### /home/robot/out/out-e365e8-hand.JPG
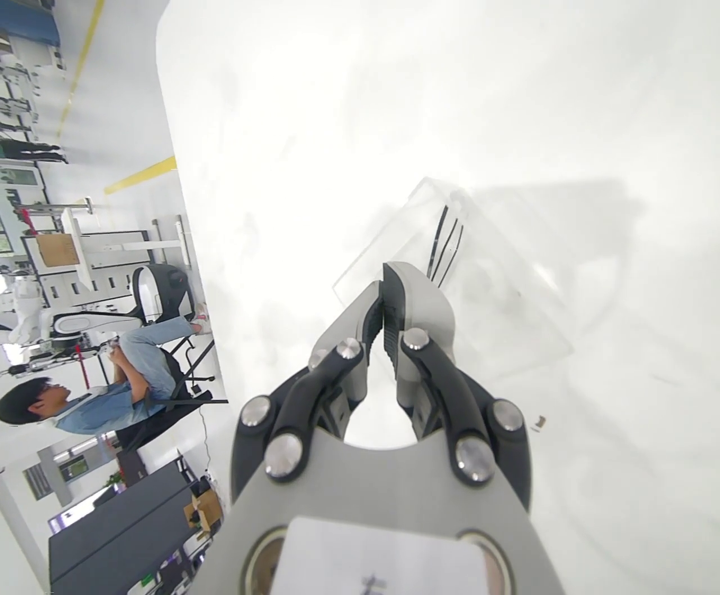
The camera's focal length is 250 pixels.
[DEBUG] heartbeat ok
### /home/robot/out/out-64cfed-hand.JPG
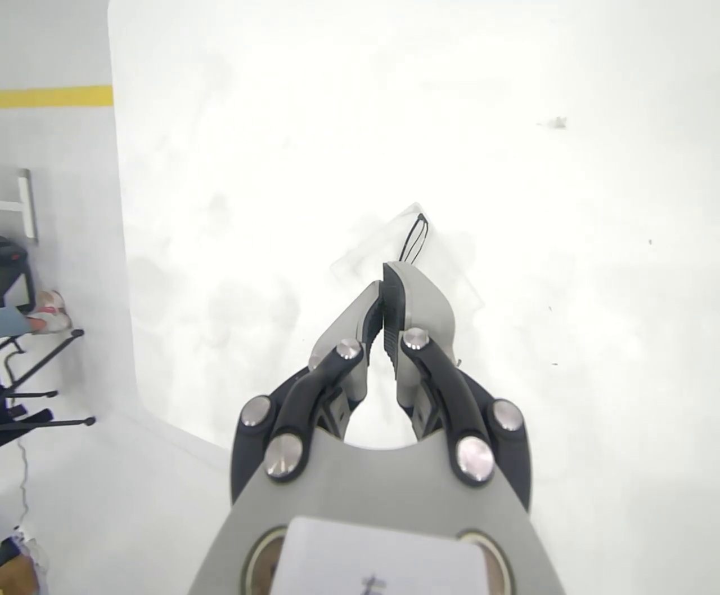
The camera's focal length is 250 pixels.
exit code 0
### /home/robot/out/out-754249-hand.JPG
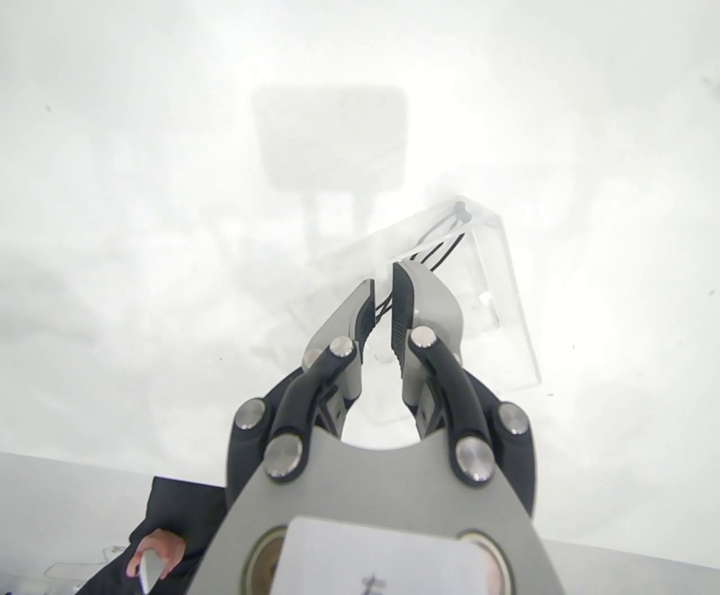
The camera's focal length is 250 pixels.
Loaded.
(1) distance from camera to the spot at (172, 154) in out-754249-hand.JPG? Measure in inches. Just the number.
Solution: 4.9
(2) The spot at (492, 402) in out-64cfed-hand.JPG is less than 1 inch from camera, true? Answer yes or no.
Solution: No
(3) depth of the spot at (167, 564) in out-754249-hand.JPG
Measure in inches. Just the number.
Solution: 20.6
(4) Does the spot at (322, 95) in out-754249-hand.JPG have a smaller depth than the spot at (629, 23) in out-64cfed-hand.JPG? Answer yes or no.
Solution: Yes
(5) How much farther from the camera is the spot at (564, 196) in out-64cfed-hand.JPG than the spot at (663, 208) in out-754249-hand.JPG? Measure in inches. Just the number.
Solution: 2.5
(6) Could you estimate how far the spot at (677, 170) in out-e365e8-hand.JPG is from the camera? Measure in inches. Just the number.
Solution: 3.7
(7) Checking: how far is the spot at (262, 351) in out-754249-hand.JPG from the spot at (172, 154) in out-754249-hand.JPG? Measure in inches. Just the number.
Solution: 5.0
